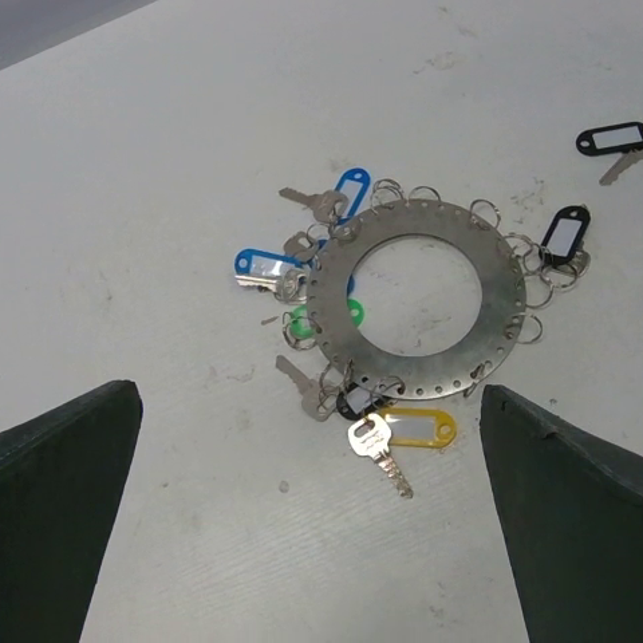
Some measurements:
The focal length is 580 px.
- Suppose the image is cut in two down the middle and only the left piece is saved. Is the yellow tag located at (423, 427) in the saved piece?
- no
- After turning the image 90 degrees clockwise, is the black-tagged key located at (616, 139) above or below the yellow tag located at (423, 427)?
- below
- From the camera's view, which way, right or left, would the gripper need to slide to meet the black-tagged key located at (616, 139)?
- right
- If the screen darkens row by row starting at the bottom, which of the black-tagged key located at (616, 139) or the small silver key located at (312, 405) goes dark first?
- the small silver key
